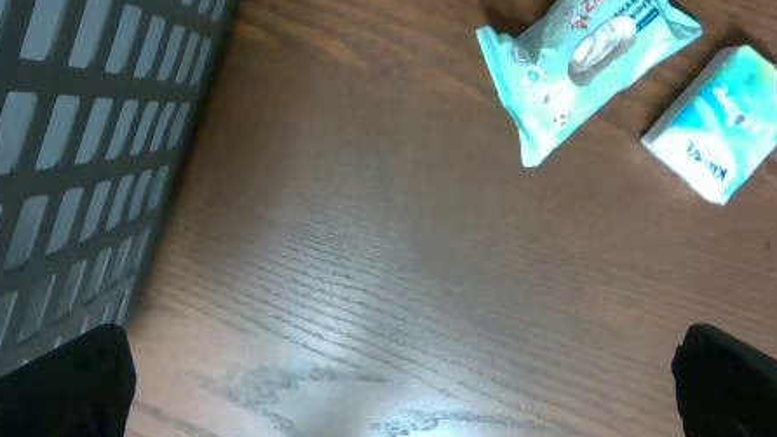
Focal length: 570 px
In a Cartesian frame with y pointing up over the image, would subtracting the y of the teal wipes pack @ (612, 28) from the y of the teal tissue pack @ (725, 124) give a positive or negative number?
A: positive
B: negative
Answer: B
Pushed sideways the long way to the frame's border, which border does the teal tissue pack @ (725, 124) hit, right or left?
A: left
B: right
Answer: A
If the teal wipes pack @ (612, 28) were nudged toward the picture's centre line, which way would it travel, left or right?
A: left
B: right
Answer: A
